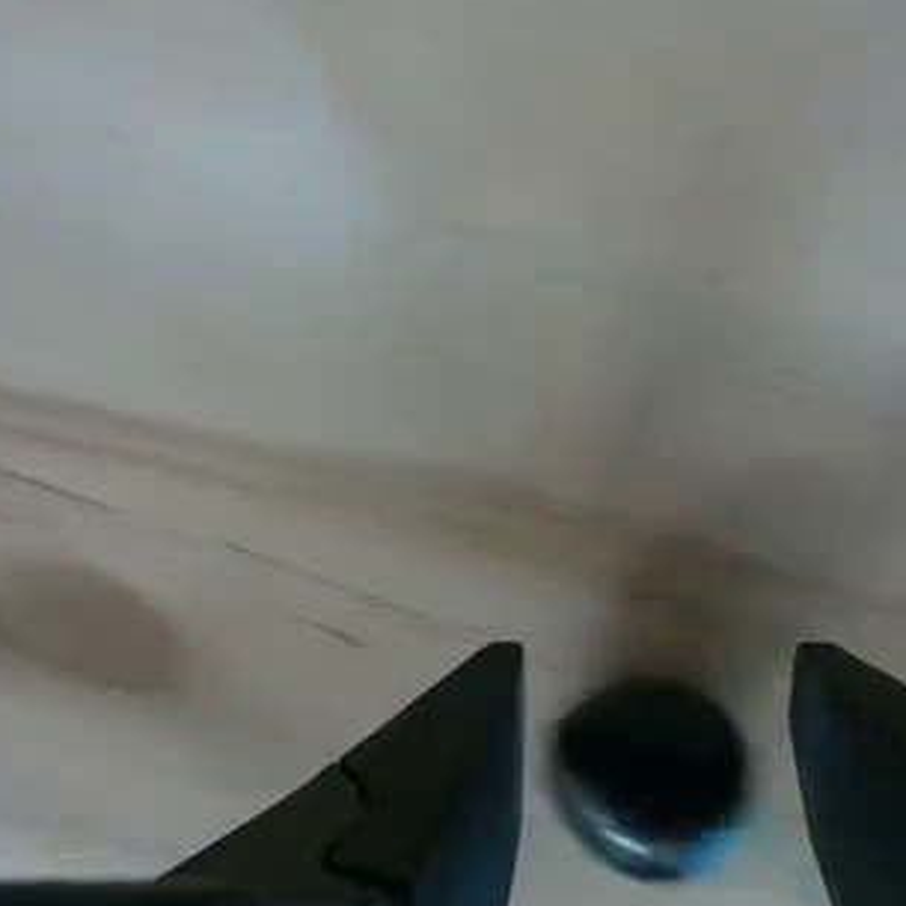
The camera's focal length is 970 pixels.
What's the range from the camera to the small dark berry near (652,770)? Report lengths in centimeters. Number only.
11.7

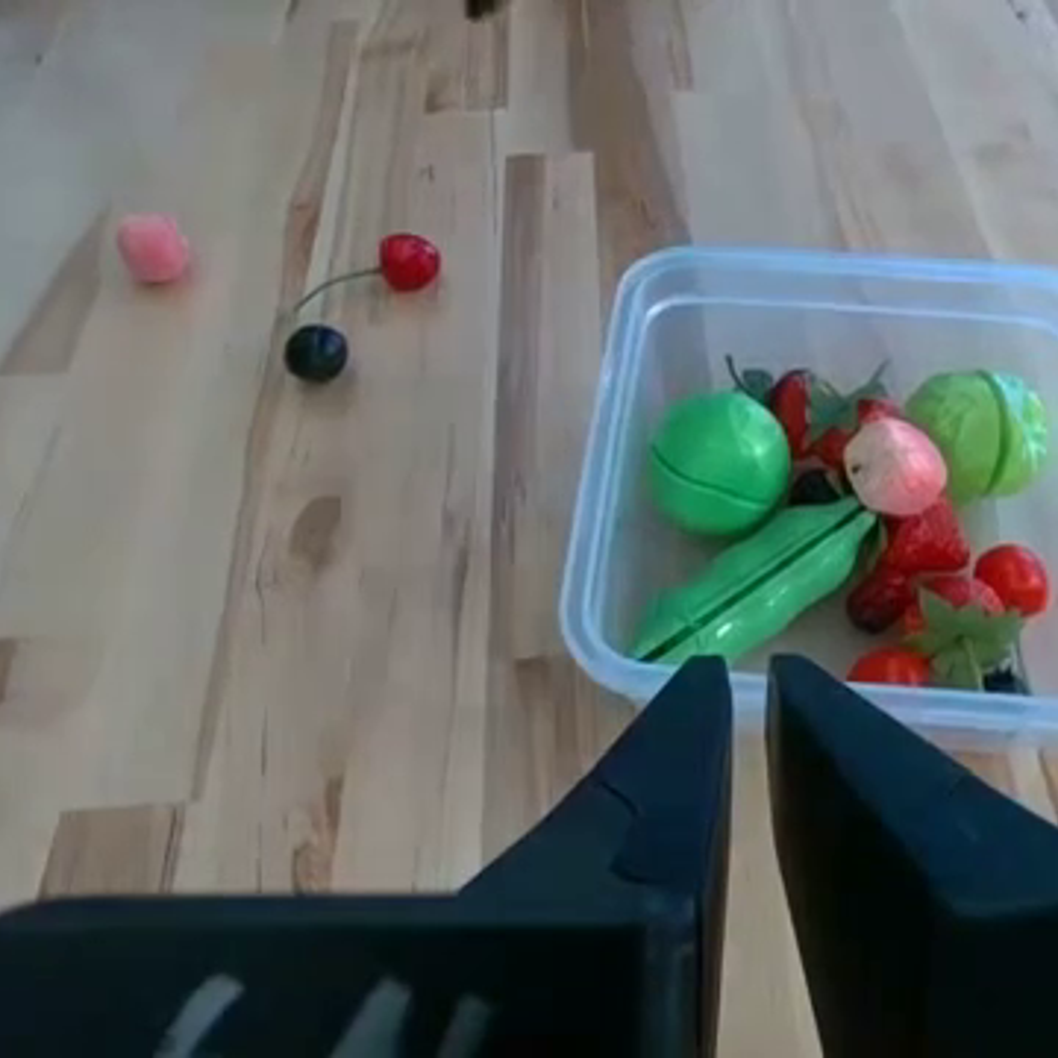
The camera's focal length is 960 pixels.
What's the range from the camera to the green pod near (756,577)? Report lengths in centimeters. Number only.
33.8

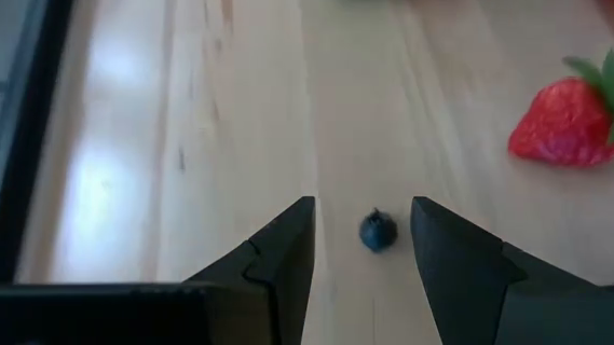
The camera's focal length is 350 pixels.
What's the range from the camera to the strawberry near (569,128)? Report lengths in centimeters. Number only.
11.4

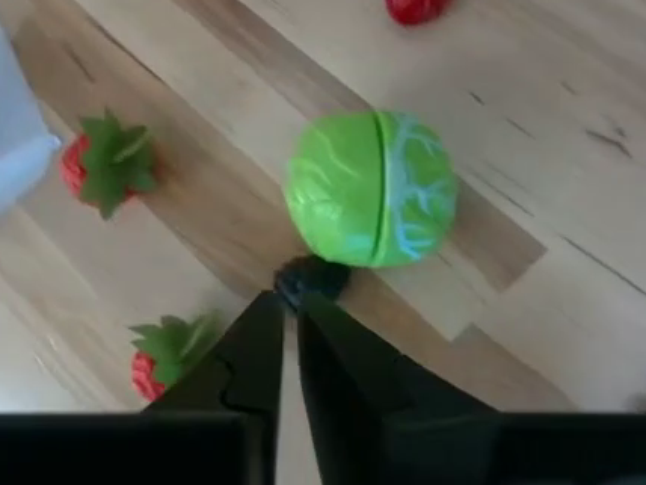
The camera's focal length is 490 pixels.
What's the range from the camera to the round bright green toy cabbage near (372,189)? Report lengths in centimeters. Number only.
13.7

